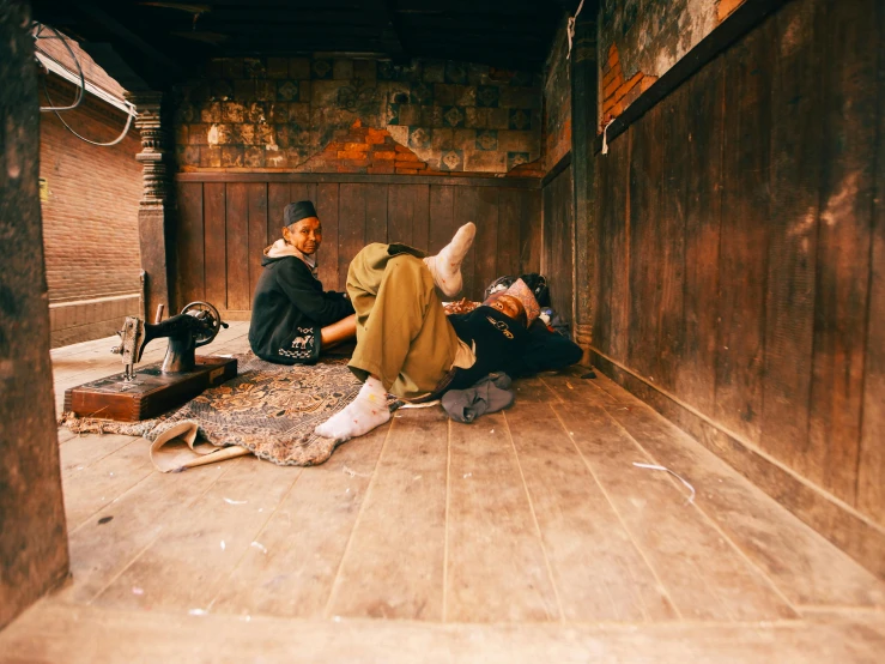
<question>Distance of the yellow trousers from the lens, in meters?</question>
<answer>It's 1.87 metres away.</answer>
<question>Let me know the depth of the floral patterned mat. (in meters)</question>
<answer>The floral patterned mat sits about 2.05 metres away.</answer>
<question>Compare the depth of the grey cloth bundle and the spot at [28, 450]. Which is farther?</question>
<answer>The grey cloth bundle is more distant.</answer>
<question>Say the depth of the spot at [499, 566]. (in meters)</question>
<answer>I'd estimate 1.18 metres.</answer>
<question>How far apart are the grey cloth bundle seen at [479, 398] and the floral patterned mat seen at [256, 410] in real space, point to point, in meters?</question>
<answer>Around 0.79 metres, point to point.</answer>
<question>which is nearer, the spot at [305, 315] or the spot at [94, 563]</question>
<answer>The spot at [94, 563] is closest.</answer>
<question>Determine the distance from the spot at [28, 450] to the yellow trousers seen at [399, 321]. (in meters)</question>
<answer>They're about 1.04 metres apart.</answer>
